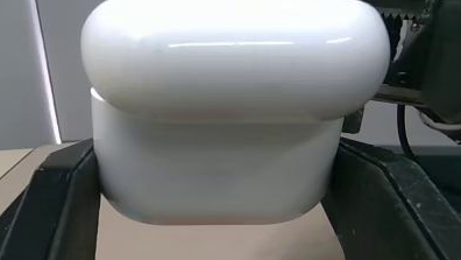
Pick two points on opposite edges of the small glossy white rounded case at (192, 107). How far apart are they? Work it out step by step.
Real size ~ 4.6 cm
Edges: (92, 107), (357, 107)
Apparent size = 357 - 92 = 265 px
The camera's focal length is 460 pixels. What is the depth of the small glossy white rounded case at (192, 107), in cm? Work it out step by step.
Depth = focal length * real size / apparent size = 460 * 4.6 / 265 = 8.0 cm
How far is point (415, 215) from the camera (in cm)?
6.6
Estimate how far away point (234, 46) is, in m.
0.07
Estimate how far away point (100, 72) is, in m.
0.07
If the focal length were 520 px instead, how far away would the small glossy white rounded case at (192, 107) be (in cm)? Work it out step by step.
Depth = focal length * real size / apparent size = 520 * 4.6 / 265 = 9.0 cm
